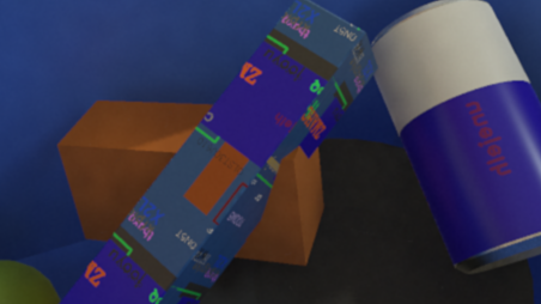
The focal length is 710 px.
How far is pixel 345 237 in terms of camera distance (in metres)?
0.41

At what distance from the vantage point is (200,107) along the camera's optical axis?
1.197ft

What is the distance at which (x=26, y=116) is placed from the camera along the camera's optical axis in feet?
1.24

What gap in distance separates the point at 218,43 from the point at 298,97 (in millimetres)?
103

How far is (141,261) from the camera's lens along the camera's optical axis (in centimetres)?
30.7

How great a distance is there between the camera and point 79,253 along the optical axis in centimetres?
47.9

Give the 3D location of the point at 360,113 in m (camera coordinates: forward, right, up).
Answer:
(0.504, 0.063, 0.028)

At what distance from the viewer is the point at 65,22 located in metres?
0.34

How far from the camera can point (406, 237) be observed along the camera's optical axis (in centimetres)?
40.4

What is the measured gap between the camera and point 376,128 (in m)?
0.53

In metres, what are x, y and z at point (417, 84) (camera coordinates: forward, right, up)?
(0.343, 0.069, 0.032)
